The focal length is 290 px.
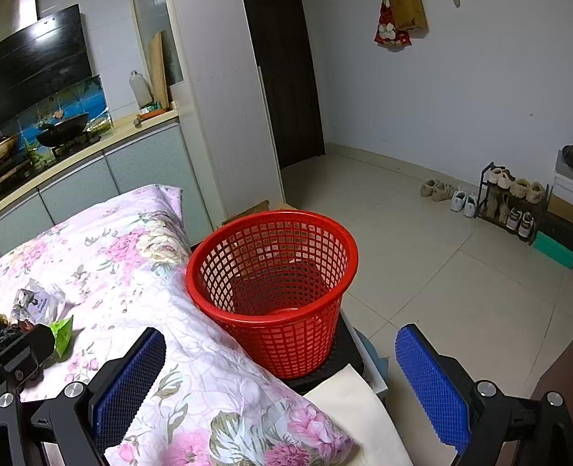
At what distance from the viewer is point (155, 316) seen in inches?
10.02

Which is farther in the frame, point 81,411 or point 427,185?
point 427,185

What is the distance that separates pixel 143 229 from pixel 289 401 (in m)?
0.348

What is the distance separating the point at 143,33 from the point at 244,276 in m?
1.669

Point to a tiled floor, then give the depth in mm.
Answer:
[446, 248], 1258 mm

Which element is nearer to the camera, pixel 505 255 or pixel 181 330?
pixel 181 330

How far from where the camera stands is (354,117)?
216.7 cm

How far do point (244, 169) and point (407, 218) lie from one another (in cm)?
93.7

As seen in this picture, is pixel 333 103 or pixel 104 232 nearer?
pixel 104 232

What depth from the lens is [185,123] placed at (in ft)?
3.764

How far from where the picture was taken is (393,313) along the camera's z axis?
101.7cm

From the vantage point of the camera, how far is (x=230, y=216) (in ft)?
4.218

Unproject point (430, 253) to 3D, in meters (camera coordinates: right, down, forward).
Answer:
(0.693, 0.092, 1.249)

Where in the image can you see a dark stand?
(330, 367)

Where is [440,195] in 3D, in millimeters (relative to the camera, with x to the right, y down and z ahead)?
(967, -245, 1600)

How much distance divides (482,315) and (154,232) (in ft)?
3.761

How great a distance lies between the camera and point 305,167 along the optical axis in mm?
2340

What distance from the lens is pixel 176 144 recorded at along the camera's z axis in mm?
1253

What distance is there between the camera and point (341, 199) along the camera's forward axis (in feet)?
5.909
